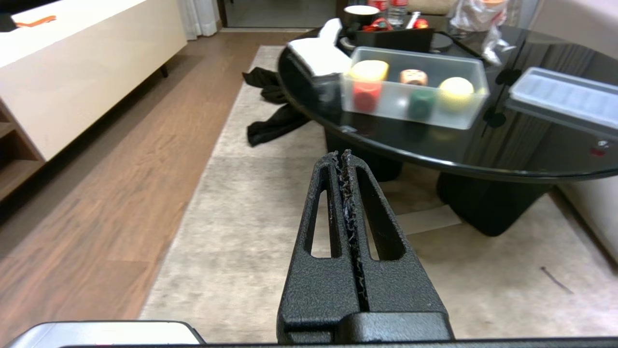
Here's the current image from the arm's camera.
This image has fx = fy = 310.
Relative to the camera, point (31, 45) sits at a depth of 976 millimetres.
The photo places point (153, 46) at a depth of 1571 millimetres.
From the viewpoint of this photo, point (251, 291) is 792 millimetres away.
Straight-line distance, point (552, 286) to point (31, 45): 1633 millimetres.
Looking at point (552, 286) and point (58, 126), the one further back is point (58, 126).
The distance between the camera and point (235, 314) comes out to 748 millimetres.
